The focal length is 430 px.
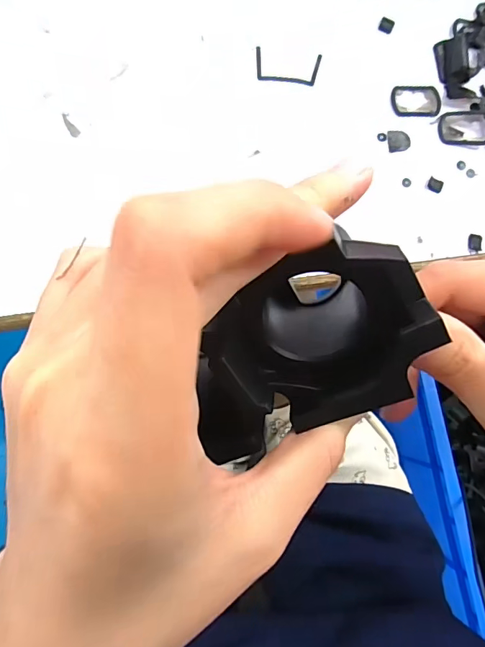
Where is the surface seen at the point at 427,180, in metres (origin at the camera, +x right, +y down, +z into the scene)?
(0.089, -0.069, 0.207)

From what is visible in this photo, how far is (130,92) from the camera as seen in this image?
202 mm

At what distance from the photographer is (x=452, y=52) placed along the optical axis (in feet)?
0.707

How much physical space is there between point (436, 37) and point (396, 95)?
4.0 centimetres

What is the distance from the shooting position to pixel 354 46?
0.708 feet

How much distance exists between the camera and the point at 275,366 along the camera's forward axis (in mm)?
123

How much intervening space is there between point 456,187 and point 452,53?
0.069m

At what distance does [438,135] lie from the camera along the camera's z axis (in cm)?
21.2

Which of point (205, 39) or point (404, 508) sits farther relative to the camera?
point (404, 508)

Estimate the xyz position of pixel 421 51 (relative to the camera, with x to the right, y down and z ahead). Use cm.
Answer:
(9.0, -13.7, 21.8)

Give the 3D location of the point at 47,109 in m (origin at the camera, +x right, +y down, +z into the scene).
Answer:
(-0.089, -0.098, 0.197)

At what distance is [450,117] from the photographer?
0.213 metres

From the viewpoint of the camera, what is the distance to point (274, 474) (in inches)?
4.10

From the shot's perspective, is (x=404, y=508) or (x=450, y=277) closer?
(x=450, y=277)

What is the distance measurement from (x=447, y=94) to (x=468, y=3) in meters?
0.055

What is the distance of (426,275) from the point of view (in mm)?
142

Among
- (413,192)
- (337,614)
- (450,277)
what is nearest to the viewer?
(450,277)

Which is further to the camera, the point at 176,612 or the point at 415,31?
the point at 415,31

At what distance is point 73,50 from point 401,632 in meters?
0.347

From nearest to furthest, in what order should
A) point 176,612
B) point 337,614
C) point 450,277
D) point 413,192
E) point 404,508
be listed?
1. point 176,612
2. point 450,277
3. point 413,192
4. point 337,614
5. point 404,508

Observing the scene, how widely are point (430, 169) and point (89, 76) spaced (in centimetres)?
16.7

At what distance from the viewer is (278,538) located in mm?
102

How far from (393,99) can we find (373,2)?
0.185 feet
